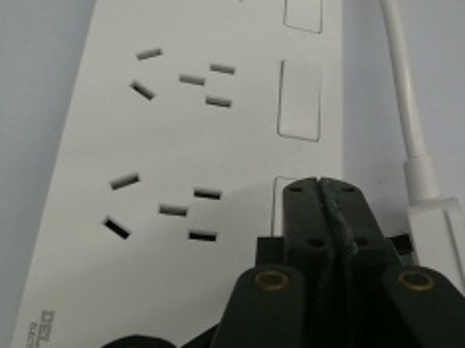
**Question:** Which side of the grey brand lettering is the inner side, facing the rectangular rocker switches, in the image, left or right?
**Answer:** right

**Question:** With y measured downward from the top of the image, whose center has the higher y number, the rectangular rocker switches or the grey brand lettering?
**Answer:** the grey brand lettering

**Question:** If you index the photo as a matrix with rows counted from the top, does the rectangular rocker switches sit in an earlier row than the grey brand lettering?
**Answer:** yes

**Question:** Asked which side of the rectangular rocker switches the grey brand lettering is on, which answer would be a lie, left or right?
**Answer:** right

